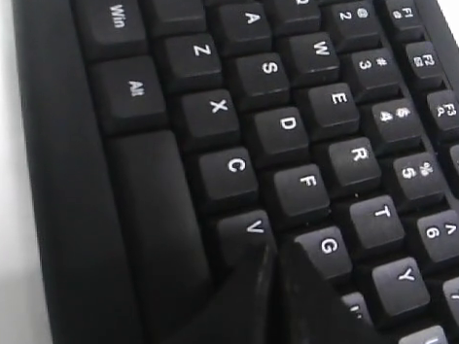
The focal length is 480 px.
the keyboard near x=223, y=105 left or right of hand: left
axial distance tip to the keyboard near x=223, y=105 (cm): 3.8
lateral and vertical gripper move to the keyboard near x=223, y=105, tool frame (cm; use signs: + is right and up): -1.5, 4.2
